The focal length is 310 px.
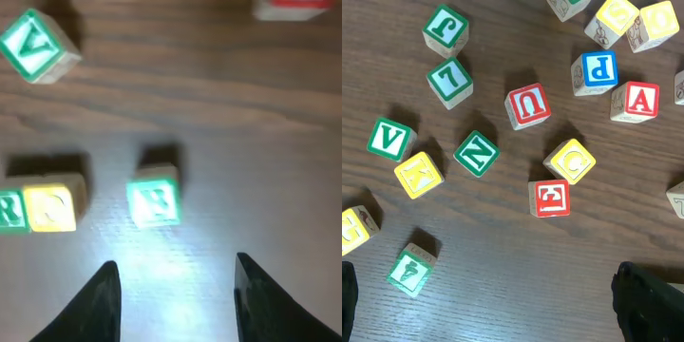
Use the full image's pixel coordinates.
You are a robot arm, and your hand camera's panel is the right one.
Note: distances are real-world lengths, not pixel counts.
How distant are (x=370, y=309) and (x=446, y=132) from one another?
7.02 inches

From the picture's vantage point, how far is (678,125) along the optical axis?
31.7 cm

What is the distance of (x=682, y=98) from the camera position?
1.006ft

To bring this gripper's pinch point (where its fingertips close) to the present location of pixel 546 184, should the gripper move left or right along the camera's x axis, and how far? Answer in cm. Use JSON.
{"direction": "right", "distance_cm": 3.8}

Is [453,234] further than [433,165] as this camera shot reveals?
Yes

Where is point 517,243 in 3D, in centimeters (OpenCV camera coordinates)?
(0.3, 6.8, 29.2)

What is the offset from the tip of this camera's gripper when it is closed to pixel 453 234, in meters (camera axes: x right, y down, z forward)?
(-0.045, 0.026, 0.189)

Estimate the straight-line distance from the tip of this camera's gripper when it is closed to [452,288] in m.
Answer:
0.207

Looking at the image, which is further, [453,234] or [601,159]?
[601,159]

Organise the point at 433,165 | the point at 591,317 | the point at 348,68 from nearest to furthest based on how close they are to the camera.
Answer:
the point at 433,165
the point at 348,68
the point at 591,317

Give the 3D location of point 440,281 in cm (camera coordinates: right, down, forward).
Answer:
(-6.8, 10.3, 28.1)

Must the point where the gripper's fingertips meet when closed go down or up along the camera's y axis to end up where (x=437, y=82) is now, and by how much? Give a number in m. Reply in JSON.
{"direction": "up", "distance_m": 0.109}

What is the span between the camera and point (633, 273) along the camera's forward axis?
8.8 cm

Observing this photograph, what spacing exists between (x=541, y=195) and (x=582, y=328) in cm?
13.9

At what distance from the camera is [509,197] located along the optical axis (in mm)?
292

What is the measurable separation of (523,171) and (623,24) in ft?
0.516

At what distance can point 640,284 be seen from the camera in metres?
0.082

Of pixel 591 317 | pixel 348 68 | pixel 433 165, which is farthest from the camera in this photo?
pixel 591 317

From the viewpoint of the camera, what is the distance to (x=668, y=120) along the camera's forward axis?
31.6cm

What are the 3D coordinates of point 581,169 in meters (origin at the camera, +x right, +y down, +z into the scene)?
(0.058, -0.001, 0.272)

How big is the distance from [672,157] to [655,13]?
13.3 cm

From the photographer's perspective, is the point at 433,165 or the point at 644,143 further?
the point at 644,143

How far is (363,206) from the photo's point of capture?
0.267m

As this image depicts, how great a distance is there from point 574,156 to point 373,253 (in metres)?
0.201

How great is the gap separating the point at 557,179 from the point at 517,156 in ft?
0.142

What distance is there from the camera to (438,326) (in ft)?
0.917

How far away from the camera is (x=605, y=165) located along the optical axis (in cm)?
30.6
